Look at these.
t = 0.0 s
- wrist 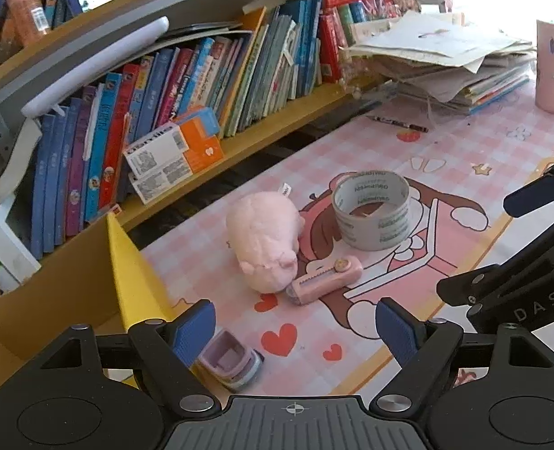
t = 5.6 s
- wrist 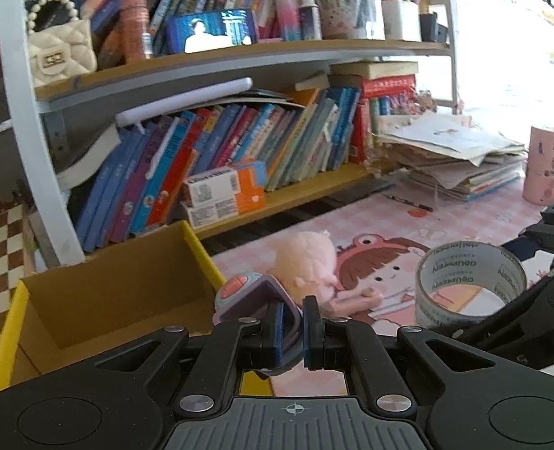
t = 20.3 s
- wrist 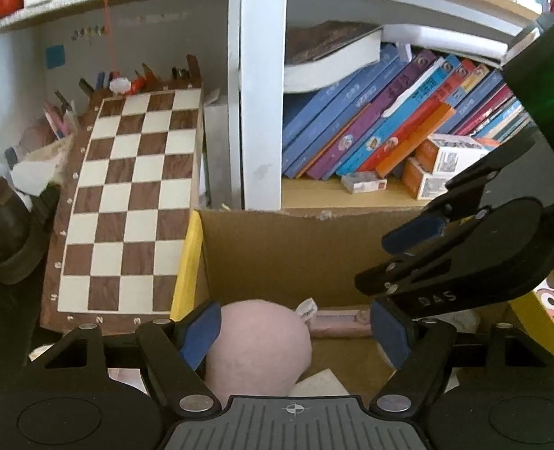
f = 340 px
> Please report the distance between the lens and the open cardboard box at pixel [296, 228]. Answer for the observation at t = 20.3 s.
Around 26.1 centimetres
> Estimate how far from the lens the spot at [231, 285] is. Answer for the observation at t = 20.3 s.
Around 29.4 centimetres
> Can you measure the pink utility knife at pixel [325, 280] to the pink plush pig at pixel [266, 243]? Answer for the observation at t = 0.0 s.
Around 6.3 centimetres
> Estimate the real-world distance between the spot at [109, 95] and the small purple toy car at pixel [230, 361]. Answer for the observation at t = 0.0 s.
Around 40.5 centimetres
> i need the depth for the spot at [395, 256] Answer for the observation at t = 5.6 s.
Around 48.0 centimetres
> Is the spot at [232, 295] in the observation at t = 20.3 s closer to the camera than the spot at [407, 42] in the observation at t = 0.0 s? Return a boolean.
True
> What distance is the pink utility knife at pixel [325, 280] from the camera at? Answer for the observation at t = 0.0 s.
Around 30.4 centimetres
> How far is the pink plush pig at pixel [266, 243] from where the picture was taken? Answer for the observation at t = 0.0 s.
Around 29.8 centimetres
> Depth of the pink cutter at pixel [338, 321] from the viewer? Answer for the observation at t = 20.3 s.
Around 29.1 centimetres
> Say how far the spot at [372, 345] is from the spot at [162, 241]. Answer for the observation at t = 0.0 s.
Around 32.6 centimetres
